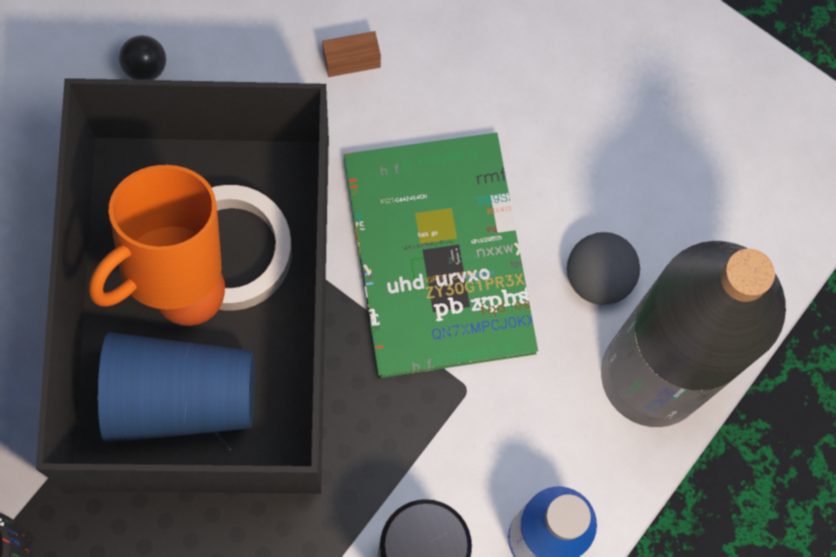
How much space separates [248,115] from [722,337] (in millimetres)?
443

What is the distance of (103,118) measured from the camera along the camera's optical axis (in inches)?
47.73

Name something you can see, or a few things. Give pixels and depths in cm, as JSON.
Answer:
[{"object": "bottle", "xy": [553, 525], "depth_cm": 103.2}]

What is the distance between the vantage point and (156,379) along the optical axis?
3.677ft

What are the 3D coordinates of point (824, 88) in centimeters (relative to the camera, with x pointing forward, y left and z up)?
(129.7, -35.2, 16.5)

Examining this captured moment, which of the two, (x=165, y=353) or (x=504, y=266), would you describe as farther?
(x=504, y=266)

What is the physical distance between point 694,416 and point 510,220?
219mm

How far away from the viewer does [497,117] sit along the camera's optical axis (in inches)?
50.30

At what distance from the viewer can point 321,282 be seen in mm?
1108

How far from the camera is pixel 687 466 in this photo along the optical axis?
1.204 meters

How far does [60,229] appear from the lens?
1116 millimetres

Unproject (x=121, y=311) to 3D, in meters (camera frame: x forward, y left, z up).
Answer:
(1.216, 0.241, -0.027)

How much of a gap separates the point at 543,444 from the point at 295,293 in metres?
0.236

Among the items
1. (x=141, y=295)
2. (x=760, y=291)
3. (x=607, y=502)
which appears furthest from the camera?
(x=607, y=502)

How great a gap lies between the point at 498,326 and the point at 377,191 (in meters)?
0.151

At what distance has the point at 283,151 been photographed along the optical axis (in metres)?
1.258

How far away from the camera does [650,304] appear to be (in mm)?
1015
